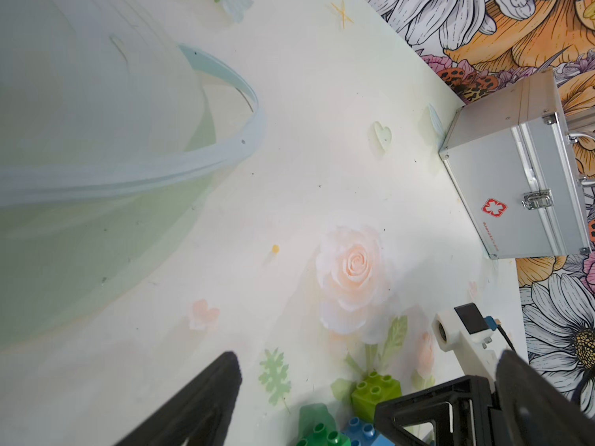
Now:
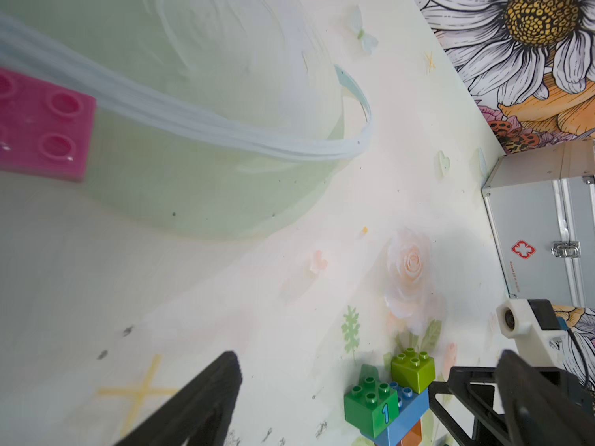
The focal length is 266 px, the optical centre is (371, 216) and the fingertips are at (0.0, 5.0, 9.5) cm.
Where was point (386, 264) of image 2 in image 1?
[316, 279]
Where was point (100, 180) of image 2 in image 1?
out of view
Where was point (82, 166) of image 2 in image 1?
out of view
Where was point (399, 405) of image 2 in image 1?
out of view
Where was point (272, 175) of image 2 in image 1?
[89, 225]
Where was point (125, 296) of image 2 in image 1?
out of view
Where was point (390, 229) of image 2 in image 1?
[315, 235]
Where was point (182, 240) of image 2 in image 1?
out of view
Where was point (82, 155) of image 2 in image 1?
out of view
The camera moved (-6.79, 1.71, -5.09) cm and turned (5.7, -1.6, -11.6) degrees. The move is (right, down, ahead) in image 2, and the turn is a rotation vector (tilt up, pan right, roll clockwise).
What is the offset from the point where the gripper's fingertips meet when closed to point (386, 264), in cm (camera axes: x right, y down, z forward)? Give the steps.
Same point in image 1: (316, 279)
Lens distortion: small
Without the rotation = (316, 279) rotated by (-5.7, 1.6, 11.6) degrees = (308, 295)
Shift in x = 308 - 386 = -78 px
Pixels from centre = 308 - 371 = -63 px
Depth = (focal length * move right - pixels from centre * move ahead) / shift = (266 * (-6.79) - (-63) * (-5.09)) / (-78) = (-1806.14 - 320.67) / (-78) = -2126.81 / (-78) = 27.3 cm
Right of the camera ~ 1.5 cm
Down from the camera ~ 4.6 cm
From the fingertips = (right, down, depth) - fingertips = (1.5, 4.6, 27.3) - (0.0, 5.0, 9.5) = (1.5, -0.4, 17.8) cm
Between the fingers? no
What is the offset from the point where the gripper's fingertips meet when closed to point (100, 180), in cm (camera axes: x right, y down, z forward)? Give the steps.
Same point in image 1: out of view, so can't triangulate
Depth by eye ~ 12.5 cm
Right of the camera = (x - centre x) * depth / focal length = (100 - 371) * 12.5 / 266 = -12.7 cm
Down from the camera = (y - centre y) * depth / focal length = (180 - 216) * 12.5 / 266 = -1.7 cm
From the fingertips = (right, down, depth) - fingertips = (-12.7, -1.7, 12.5) - (0.0, 5.0, 9.5) = (-12.7, -6.7, 3.0) cm
Between the fingers? no
